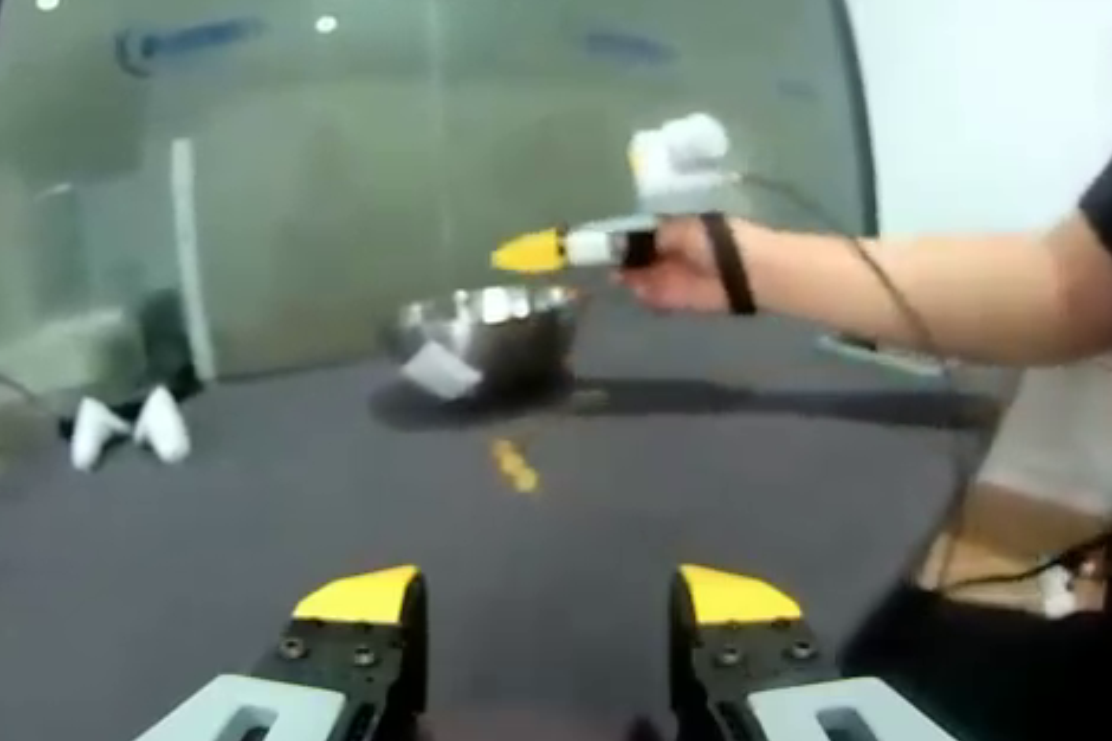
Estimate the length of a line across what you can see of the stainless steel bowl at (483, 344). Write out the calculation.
Real size ≈ 16.9 cm
Opposite edges: (386, 343), (573, 343)
Size in pixels = 573 - 386 = 187 px
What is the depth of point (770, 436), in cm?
33.4
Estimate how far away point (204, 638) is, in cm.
16.1
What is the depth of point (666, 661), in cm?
15.8
